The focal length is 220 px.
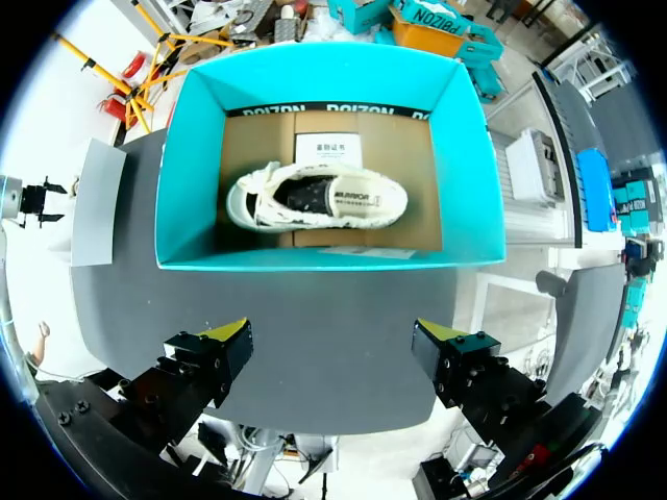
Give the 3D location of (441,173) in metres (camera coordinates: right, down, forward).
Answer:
(0.182, -0.125, 0.327)

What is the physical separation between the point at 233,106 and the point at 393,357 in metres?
0.54

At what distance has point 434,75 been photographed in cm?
22.8

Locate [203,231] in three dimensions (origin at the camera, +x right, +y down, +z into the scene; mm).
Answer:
(-200, -24, 296)

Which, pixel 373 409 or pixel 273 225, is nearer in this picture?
pixel 273 225

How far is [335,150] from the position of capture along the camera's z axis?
0.34 metres

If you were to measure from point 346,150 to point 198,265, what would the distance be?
0.928 ft

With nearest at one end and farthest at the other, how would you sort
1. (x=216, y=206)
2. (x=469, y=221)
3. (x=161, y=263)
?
(x=161, y=263)
(x=469, y=221)
(x=216, y=206)

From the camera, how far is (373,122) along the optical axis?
0.34 meters

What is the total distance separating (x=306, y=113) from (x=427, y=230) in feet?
0.97

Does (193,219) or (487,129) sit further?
(193,219)

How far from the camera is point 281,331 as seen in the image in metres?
0.35

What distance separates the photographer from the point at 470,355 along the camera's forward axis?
0.220 ft

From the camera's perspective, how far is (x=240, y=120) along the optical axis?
337 mm

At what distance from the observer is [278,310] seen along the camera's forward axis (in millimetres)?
350

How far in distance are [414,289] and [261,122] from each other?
1.315 ft

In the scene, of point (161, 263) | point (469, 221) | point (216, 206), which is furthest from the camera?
point (216, 206)

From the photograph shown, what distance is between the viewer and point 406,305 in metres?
0.35

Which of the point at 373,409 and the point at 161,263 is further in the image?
the point at 373,409

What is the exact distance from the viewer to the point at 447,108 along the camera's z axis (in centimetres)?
26.5

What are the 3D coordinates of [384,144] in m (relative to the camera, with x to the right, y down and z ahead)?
(0.086, -0.177, 0.342)

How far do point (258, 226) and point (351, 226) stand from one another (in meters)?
0.13

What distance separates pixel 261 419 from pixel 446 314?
1.456 feet
